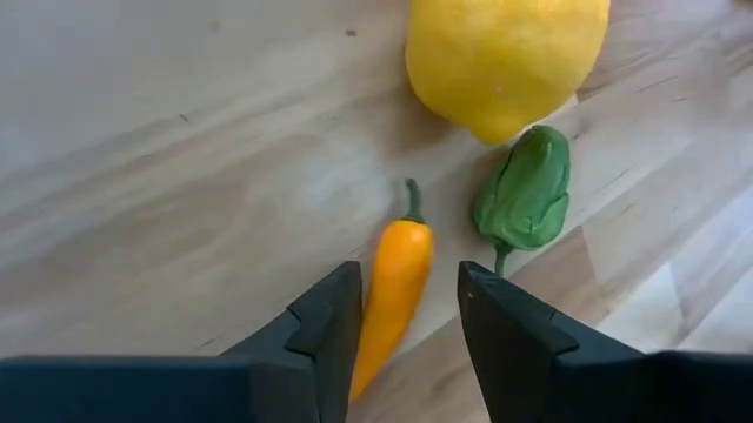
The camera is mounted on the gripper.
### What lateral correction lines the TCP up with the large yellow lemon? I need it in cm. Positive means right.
1.7

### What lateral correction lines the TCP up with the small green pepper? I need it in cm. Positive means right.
3.4

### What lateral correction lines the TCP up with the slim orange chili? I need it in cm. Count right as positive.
-0.7

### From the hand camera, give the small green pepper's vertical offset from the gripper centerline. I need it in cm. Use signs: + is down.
-2.2

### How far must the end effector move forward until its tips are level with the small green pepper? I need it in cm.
1.4

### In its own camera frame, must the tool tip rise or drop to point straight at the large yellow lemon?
up

